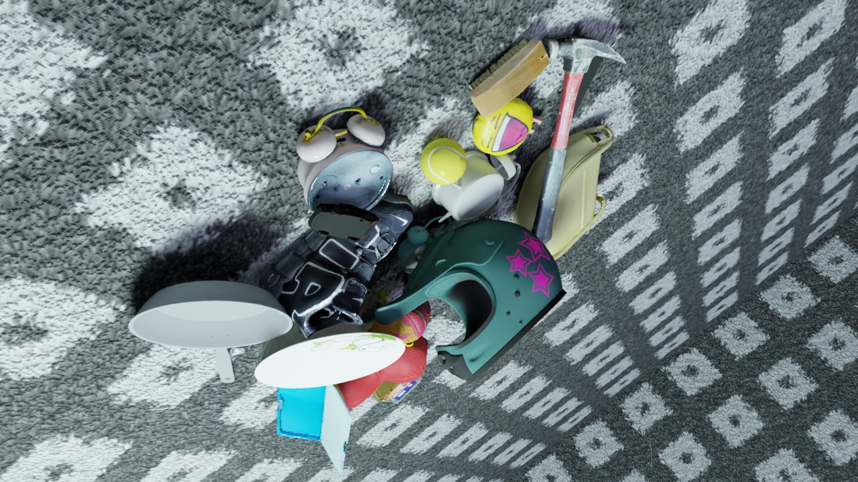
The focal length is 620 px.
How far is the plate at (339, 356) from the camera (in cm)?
94.8
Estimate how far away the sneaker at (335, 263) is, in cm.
85.8
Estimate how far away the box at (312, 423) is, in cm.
113.5
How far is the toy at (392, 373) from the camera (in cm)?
118.8
